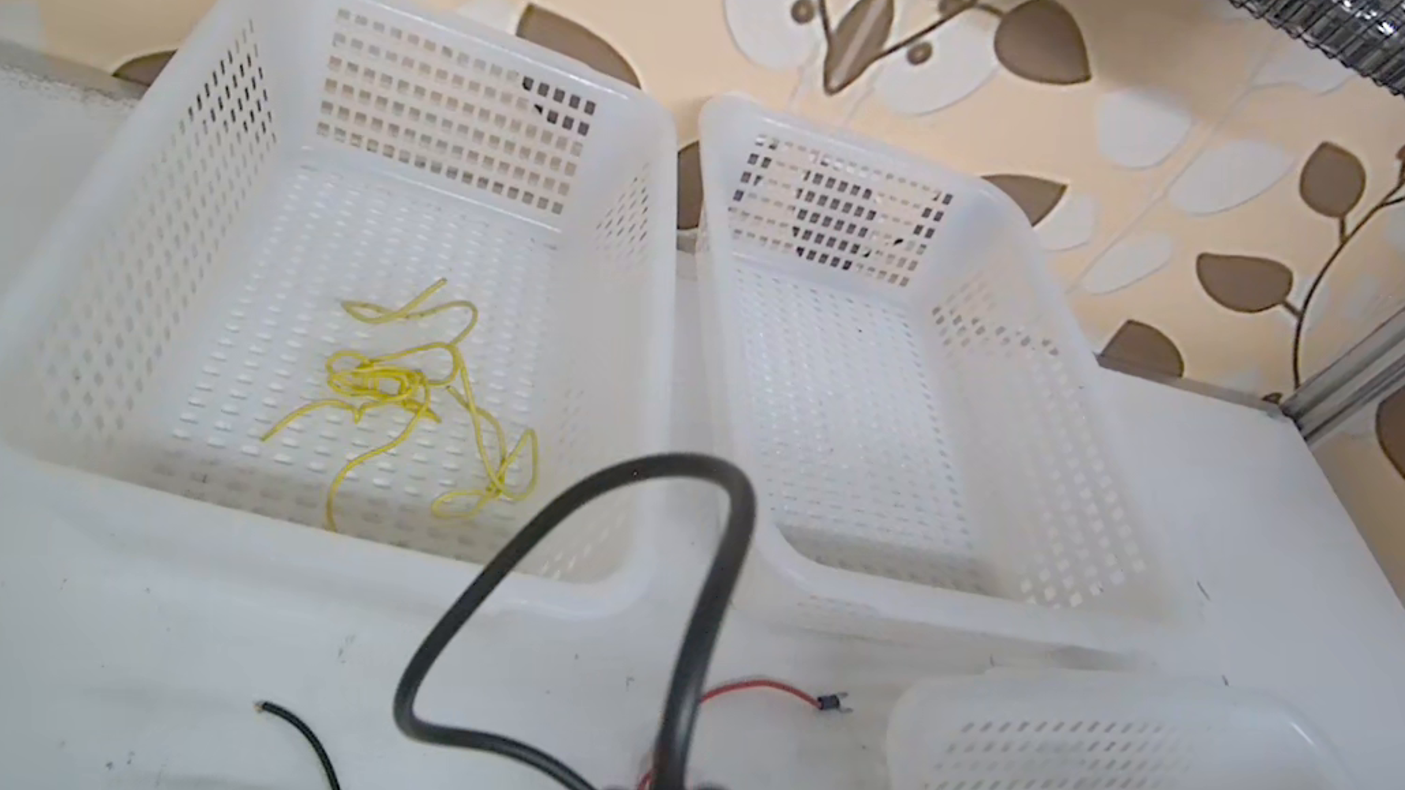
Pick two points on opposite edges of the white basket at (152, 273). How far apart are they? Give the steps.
Actual size ≈ 26.3 cm
Edge pixels: (88, 187), (668, 396)
Size in the image = √((668 − 88)² + (396 − 187)²) = 617 px
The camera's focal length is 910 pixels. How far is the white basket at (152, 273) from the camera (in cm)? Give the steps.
Depth = focal length × actual size ÷ size in the image = 910 × 26.3 ÷ 617 = 38.8 cm
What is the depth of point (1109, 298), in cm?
78.2
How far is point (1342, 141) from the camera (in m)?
0.682
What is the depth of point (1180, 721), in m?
0.434
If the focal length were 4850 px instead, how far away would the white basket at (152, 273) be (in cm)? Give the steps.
Depth = focal length × actual size ÷ size in the image = 4850 × 26.3 ÷ 617 = 206.7 cm
